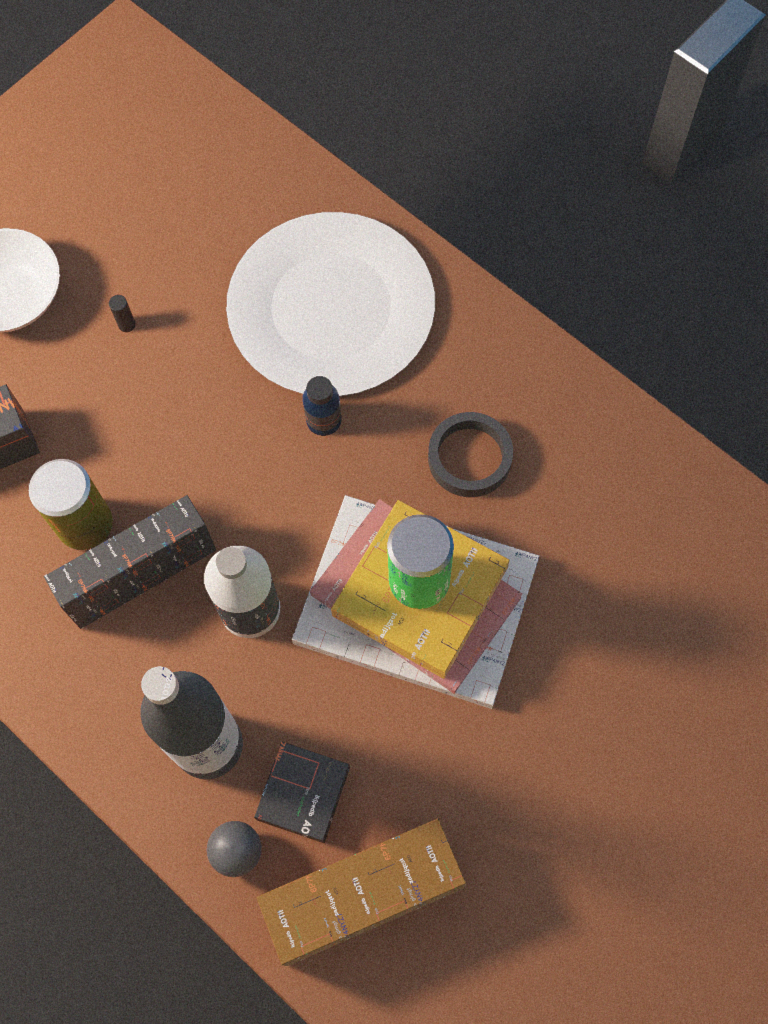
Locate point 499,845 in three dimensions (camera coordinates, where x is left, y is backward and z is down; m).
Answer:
(-0.122, -1.357, 0.353)

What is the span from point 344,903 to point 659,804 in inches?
14.01

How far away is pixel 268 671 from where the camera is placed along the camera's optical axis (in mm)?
1426

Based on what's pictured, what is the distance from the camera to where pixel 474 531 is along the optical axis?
1479mm

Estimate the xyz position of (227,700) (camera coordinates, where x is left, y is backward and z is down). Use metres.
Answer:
(0.172, -1.415, 0.208)

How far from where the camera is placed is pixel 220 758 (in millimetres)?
1315

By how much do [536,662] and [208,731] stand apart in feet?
1.308

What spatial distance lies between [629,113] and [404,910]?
1.744 m

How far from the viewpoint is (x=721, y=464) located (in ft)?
4.933

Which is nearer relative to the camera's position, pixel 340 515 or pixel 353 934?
pixel 353 934

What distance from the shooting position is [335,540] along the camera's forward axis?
4.777 feet

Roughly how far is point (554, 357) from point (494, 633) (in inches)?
14.40

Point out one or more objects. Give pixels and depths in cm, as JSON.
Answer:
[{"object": "can", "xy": [420, 561], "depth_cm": 126.7}]

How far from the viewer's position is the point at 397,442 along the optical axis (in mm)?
1519

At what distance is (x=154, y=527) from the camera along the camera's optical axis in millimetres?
1390

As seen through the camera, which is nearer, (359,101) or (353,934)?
(353,934)

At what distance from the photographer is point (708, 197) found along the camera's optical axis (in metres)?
2.415

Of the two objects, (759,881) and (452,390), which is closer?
(759,881)
